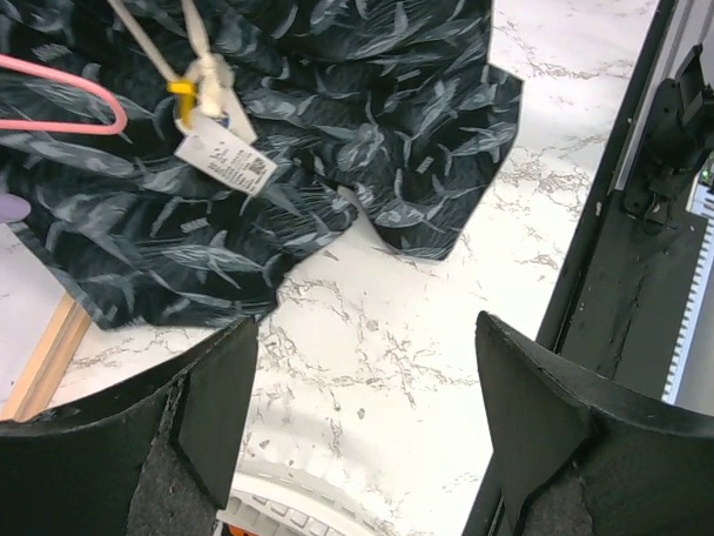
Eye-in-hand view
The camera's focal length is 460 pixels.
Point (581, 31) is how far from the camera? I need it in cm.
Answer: I'd say 60.4 centimeters.
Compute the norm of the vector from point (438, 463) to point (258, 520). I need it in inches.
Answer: ~7.1 inches
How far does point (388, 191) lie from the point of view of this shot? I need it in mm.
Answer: Somewhere near 507 millimeters.
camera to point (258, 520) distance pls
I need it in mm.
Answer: 418 millimeters, roughly.
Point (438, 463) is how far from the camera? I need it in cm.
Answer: The depth is 46.6 centimeters.
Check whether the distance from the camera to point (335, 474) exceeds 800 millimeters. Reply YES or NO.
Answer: NO.
